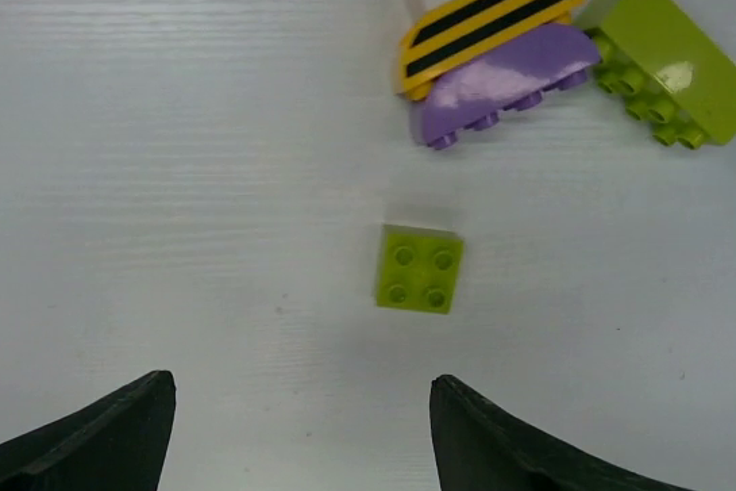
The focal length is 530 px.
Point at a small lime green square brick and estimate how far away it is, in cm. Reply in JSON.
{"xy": [417, 267], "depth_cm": 21.3}
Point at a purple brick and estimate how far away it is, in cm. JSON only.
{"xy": [505, 83], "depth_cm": 17.6}
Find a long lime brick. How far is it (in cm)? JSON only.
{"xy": [669, 65], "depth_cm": 17.4}
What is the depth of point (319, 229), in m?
0.227
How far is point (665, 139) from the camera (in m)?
0.199
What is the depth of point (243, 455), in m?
0.272
